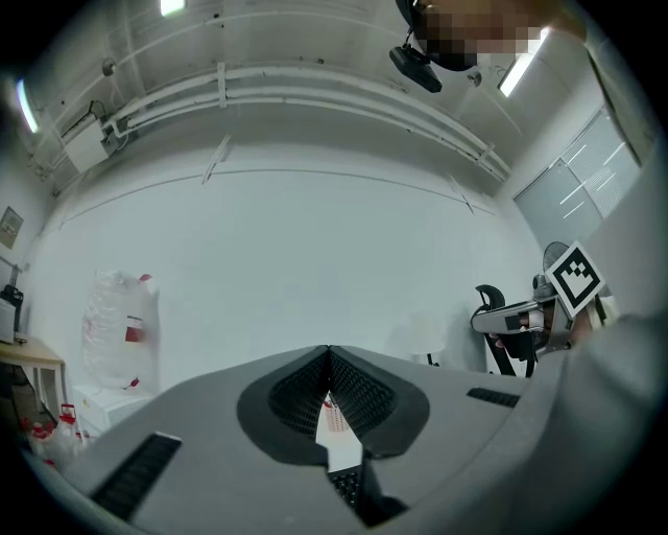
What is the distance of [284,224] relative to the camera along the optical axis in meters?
0.83

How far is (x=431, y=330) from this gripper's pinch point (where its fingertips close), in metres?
0.65

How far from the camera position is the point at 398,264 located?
33.97 inches

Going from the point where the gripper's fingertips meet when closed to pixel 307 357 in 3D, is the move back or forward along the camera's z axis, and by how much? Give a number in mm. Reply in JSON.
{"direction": "back", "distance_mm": 21}

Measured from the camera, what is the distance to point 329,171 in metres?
1.10

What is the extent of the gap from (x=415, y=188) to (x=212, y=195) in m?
1.64

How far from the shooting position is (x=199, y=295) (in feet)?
1.92

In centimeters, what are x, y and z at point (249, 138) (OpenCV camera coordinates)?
(-82.5, -128.4, 120.9)

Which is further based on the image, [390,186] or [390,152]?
[390,152]

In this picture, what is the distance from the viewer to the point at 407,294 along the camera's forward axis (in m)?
0.80

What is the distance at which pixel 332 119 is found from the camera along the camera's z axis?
169.8cm

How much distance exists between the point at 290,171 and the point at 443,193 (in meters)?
1.53

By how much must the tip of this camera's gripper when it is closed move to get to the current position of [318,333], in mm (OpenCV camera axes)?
(-65, 229, 520)

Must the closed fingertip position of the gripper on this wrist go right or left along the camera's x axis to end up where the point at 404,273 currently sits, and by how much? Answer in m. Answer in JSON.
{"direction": "right", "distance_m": 0.401}

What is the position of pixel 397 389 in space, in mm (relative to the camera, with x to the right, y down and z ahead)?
(28, 53, 55)

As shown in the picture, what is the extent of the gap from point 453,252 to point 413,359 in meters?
0.87

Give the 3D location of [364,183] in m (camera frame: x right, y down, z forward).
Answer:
(0.252, -0.652, 1.133)

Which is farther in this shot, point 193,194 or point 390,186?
point 390,186

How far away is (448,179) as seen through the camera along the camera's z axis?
1680mm

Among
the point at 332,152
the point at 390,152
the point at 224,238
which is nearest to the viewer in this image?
the point at 224,238

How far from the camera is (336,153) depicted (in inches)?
51.03

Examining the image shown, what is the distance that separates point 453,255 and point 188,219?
70.85 inches

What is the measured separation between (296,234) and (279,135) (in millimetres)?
1328

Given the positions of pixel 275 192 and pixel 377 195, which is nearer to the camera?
pixel 275 192

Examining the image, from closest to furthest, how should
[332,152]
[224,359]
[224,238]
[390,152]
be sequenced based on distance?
[224,359], [224,238], [332,152], [390,152]

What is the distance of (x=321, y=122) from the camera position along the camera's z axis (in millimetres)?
1615

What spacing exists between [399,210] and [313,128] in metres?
1.47
